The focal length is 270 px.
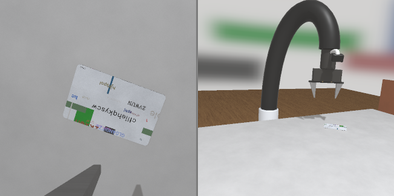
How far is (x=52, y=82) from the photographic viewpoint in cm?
26.7

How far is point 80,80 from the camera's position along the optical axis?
26.0cm

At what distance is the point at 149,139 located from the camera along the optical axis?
0.257 metres

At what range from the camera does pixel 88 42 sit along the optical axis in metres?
0.251

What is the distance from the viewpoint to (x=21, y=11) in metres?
0.259

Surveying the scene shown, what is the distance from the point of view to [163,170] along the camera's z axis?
0.261m

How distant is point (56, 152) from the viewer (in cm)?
28.2

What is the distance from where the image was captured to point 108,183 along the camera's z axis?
277mm

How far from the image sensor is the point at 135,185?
27.1cm
